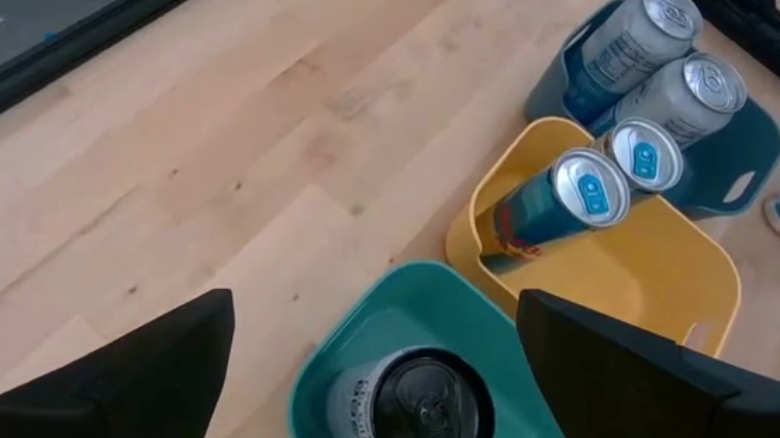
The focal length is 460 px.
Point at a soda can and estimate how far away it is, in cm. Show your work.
Location: (649, 30)
Endpoints: (605, 21), (646, 78)
Size in the image = √((646 - 605)² + (78 - 21)²) = 70 px
Real size ≈ 5.9 cm
Distance from the camera = focal length · real size / size in the image = 460 · 5.9 / 70 = 38.8 cm
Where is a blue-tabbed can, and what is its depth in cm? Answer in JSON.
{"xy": [570, 200], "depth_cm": 26.2}
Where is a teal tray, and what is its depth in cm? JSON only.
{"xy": [424, 309], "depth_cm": 33.9}
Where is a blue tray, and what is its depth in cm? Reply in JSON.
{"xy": [730, 158], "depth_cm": 43.5}
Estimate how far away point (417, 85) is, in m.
0.439
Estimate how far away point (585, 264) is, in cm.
40.7
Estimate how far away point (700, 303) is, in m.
0.356
